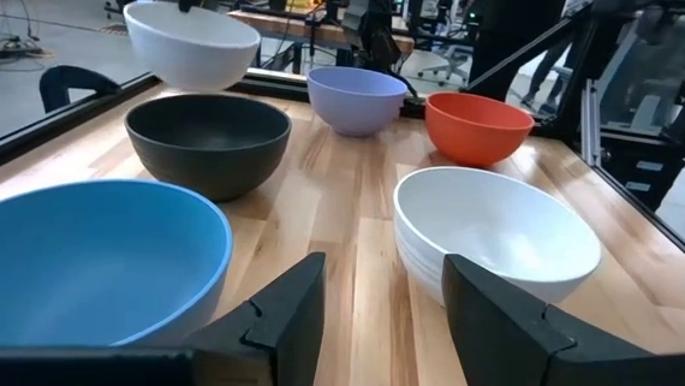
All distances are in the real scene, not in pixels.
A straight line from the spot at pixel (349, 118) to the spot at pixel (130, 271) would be 35 cm long.
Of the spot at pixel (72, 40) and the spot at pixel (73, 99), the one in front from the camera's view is the spot at pixel (73, 99).
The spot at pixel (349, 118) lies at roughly 54 cm from the camera.
